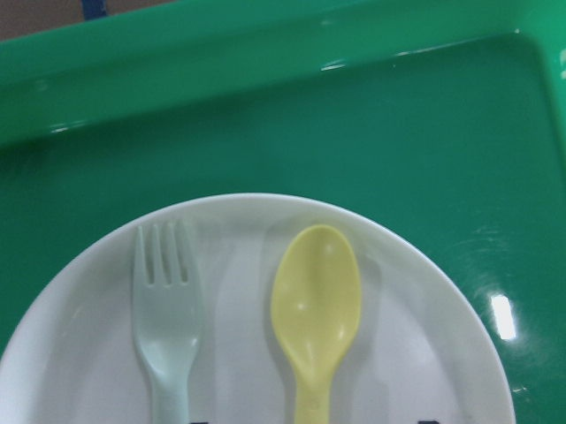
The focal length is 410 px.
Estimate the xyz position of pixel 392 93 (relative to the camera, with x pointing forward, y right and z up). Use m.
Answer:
(0.164, 0.043, 0.048)

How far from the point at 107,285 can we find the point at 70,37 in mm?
86

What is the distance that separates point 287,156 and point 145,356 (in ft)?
0.30

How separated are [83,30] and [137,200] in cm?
6.2

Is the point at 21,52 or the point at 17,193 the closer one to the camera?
the point at 21,52

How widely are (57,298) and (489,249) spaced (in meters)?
0.17

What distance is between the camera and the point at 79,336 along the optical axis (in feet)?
0.51

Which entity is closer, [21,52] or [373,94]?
[21,52]

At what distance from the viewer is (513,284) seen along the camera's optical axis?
0.17 m

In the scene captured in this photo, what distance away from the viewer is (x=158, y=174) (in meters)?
0.16

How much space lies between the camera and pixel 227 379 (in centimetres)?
15.9

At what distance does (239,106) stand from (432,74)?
3.06 inches

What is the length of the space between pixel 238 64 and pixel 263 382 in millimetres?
121

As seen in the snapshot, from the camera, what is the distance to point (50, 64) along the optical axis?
0.431 ft

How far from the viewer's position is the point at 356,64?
162 mm

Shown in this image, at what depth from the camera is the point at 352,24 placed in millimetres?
147

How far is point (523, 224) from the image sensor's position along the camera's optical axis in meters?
0.17

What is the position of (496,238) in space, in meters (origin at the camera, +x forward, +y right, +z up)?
(0.166, 0.086, -0.010)

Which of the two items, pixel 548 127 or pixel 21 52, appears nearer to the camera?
pixel 21 52

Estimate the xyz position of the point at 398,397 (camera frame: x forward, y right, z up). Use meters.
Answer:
(0.159, 0.044, -0.071)

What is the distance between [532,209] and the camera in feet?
0.54
